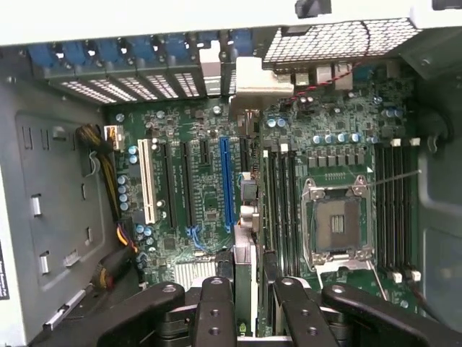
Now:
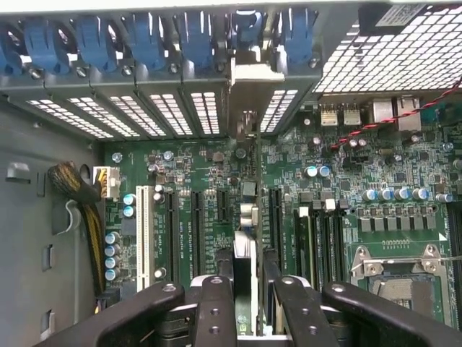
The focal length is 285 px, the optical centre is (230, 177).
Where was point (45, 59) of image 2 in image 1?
[76, 58]
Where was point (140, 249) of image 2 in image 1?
[144, 187]
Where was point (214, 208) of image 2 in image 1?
[198, 154]
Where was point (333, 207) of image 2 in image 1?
[286, 150]
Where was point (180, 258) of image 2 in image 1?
[175, 192]
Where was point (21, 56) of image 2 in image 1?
[57, 54]
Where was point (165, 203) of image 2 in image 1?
[161, 152]
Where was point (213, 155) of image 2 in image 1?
[195, 113]
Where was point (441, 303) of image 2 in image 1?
[365, 217]
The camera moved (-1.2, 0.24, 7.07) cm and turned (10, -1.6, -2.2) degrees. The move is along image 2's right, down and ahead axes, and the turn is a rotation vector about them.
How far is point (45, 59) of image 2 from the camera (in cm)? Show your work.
Same point in image 1: (76, 58)
Lens distortion: small
Without the rotation = (76, 58) rotated by (-10, 1.6, 2.2) degrees = (98, 109)
Shift in x = 98 − 45 = 53 px
Pixels from centre = 98 − 230 = -132 px
Depth = (focal length × move right − pixels from centre × move ahead) ÷ shift = (285 × (-1.2) − (-132) × 7.07) ÷ 53 = (-342 − (-933.24)) ÷ 53 = 591.24 ÷ 53 = 11.2 cm
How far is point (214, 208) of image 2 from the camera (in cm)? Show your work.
Same point in image 1: (198, 154)
Lens distortion: small
Without the rotation = (198, 154) rotated by (-10, 1.6, 2.2) degrees = (206, 203)
Shift in x = 206 − 214 = -8 px, too small to triangulate
Estimated depth ≈ 22.4 cm
